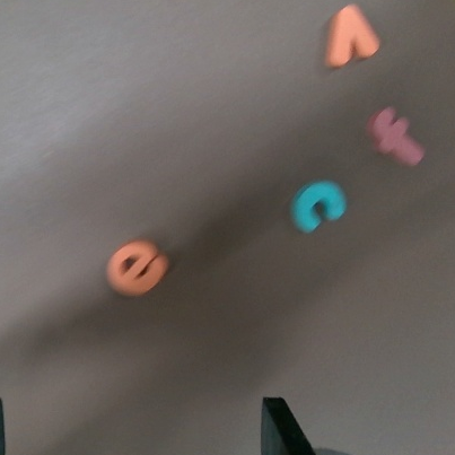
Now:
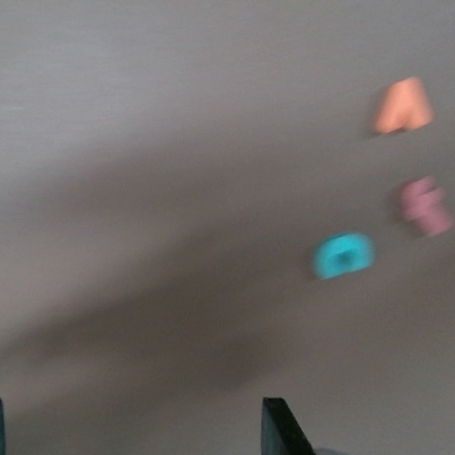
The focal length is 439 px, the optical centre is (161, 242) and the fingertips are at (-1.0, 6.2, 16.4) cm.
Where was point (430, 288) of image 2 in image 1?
[418, 223]
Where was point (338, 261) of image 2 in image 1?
[317, 211]
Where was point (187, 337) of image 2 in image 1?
[183, 319]
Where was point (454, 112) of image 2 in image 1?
[404, 32]
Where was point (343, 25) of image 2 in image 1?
out of view
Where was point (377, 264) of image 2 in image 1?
[357, 208]
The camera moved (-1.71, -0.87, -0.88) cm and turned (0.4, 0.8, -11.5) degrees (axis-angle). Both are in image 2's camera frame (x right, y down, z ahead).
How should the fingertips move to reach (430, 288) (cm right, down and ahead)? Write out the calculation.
Same point in image 1: (418, 223)
Lens distortion: small
Corrected for the turn = (418, 223) rotated by (-0.4, -0.8, 11.5) degrees = (408, 277)
Parallax in x = 408 - 430 = -22 px
Pixels from centre = 408 - 161 = 247 px
Depth = (focal length * move right - pixels from centre * move ahead) / parallax = (439 * (-1.71) - 247 * (-0.88)) / (-22) = (-750.69 - (-217.36)) / (-22) = -533.33 / (-22) = 24.2 cm
Right of the camera ~ 15.0 cm
Down from the camera ~ 2.6 cm
Offset = (right, down, depth) - fingertips = (15.0, 2.6, 24.2) - (-1.0, 6.2, 16.4) = (16.0, -3.6, 7.8) cm
Would the fingertips close on that exact spot? no
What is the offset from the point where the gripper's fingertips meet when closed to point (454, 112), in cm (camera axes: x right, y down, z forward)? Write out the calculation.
Same point in image 1: (404, 32)
Lens distortion: small
Corrected for the turn = (404, 32) rotated by (-0.4, -0.8, 11.5) degrees = (432, 89)
Parallax in y = 89 - 112 = -23 px
Pixels from centre = 89 - 242 = -153 px
Depth = (focal length * move down - pixels from centre * move ahead) / parallax = (439 * (-0.87) - (-153) * (-0.88)) / (-23) = (-381.93 - 134.64) / (-23) = -516.57 / (-23) = 22.5 cm
Right of the camera ~ 15.2 cm
Down from the camera ~ -6.7 cm
Offset = (right, down, depth) - fingertips = (15.2, -6.7, 22.5) - (-1.0, 6.2, 16.4) = (16.2, -12.9, 6.1) cm
Would the fingertips close on that exact spot? no
